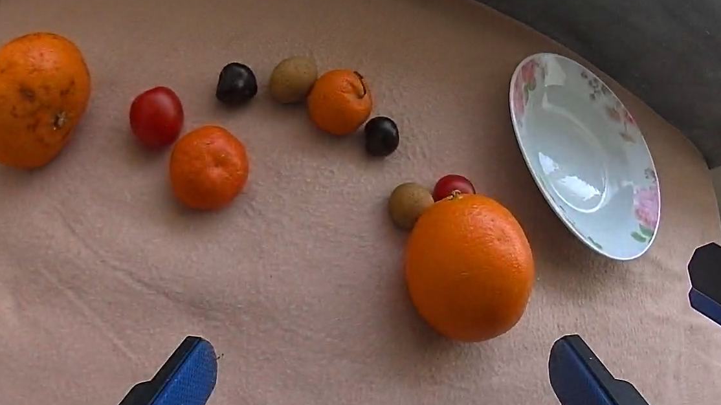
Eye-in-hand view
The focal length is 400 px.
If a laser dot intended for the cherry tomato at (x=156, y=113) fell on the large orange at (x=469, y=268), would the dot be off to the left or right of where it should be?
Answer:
Right
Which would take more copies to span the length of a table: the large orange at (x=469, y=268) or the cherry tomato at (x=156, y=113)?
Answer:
The cherry tomato
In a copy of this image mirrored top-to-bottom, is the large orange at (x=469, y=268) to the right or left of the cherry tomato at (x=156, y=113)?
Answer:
Right
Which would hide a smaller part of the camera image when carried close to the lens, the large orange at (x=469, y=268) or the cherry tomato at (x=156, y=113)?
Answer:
The cherry tomato
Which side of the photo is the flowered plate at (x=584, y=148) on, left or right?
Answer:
Right
